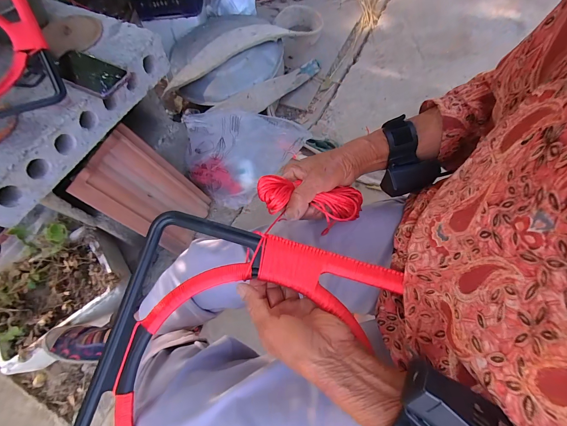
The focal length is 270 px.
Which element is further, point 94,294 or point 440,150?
point 94,294

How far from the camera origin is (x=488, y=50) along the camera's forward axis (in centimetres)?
119.8

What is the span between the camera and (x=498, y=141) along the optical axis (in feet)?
0.765

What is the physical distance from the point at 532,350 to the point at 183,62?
1.230 meters

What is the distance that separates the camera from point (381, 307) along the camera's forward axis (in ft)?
1.013

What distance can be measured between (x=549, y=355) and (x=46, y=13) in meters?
0.998

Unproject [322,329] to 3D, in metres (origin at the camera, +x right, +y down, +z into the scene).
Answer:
(0.036, 0.109, 0.250)

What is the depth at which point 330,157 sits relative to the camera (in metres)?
0.334

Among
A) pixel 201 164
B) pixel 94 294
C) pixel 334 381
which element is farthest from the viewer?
pixel 201 164

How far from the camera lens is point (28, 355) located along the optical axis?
0.628m

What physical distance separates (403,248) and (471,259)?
0.092 meters

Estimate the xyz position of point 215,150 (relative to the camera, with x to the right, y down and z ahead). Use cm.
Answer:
(-22.5, -20.4, 87.9)

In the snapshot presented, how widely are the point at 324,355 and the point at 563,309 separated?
16.2 cm

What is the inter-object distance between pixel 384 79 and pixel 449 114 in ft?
3.074

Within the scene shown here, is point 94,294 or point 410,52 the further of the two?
point 410,52

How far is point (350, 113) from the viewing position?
1060 mm

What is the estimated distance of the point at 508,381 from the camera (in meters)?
0.173

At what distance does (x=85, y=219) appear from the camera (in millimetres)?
660

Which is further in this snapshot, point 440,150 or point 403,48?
point 403,48

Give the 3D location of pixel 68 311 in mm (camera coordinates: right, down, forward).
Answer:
(-547, 251, 680)

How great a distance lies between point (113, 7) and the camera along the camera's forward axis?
56.63 inches

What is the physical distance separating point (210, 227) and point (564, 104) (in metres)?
0.314

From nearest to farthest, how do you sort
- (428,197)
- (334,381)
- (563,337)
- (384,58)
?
1. (563,337)
2. (334,381)
3. (428,197)
4. (384,58)
